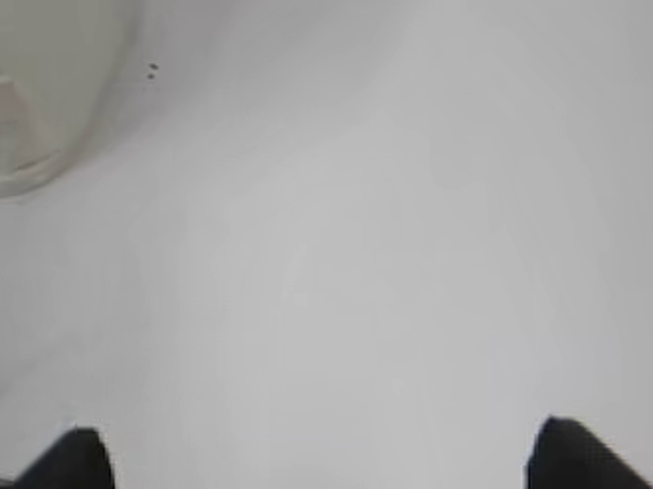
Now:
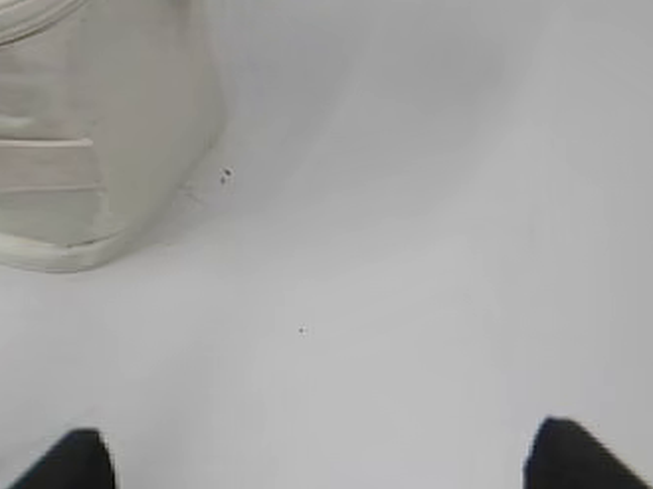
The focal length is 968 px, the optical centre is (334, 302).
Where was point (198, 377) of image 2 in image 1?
[159, 283]
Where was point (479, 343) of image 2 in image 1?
[422, 212]
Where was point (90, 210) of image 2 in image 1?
[22, 137]
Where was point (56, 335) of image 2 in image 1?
[15, 260]
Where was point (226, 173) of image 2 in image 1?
[153, 66]
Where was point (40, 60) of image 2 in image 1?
out of view
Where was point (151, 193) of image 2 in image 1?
[80, 104]
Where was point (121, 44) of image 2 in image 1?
out of view
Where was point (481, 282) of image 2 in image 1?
[419, 149]
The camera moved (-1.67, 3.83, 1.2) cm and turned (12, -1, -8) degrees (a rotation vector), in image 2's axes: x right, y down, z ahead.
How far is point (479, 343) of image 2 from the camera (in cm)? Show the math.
In image 1: (422, 212)
Lens distortion: small
Without the rotation = (422, 212) rotated by (-12, 1, 8) degrees = (437, 429)
Shift in y = 429 - 343 = 86 px
Pixels from centre = 429 - 302 = 127 px
Depth = (focal length · move down - pixels from centre · move ahead) / shift = (968 · 3.83 - 127 · 1.2) / 86 = (3707.44 - 152.4) / 86 = 3555.04 / 86 = 41.3 cm
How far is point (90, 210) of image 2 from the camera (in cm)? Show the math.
In image 1: (22, 137)
Lens distortion: small
Without the rotation = (22, 137) rotated by (-12, 1, 8) degrees = (57, 301)
Shift in y = 301 - 210 = 91 px
Pixels from centre = 301 - 302 = -1 px
Depth = (focal length · move down - pixels from centre · move ahead) / shift = (968 · 3.83 - (-1) · 1.2) / 91 = (3707.44 - (-1.2)) / 91 = 3708.64 / 91 = 40.8 cm
